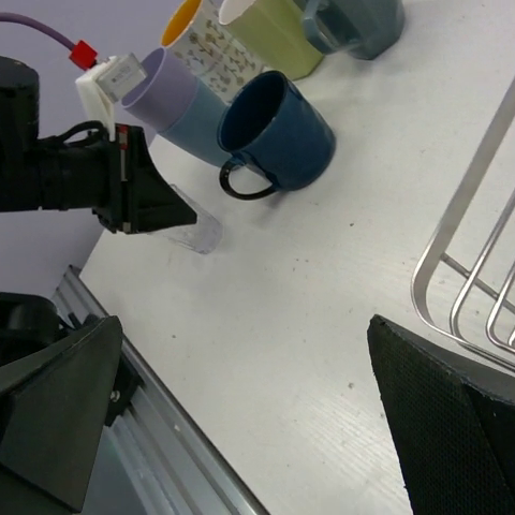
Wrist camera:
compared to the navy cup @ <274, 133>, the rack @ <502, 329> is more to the right in this shot.
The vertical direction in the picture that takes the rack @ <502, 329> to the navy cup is up.
